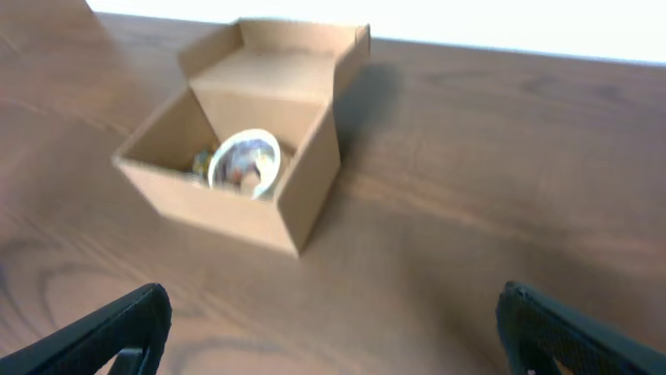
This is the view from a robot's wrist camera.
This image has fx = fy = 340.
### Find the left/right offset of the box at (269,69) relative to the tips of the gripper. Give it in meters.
Roughly 0.076 m left.

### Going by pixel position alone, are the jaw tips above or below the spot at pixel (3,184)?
The jaw tips appear below the spot at pixel (3,184) in the photo.

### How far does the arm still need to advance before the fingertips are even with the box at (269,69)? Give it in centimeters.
About 35.4 cm.

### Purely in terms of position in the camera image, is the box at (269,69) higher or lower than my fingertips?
The box at (269,69) is higher in the camera image.

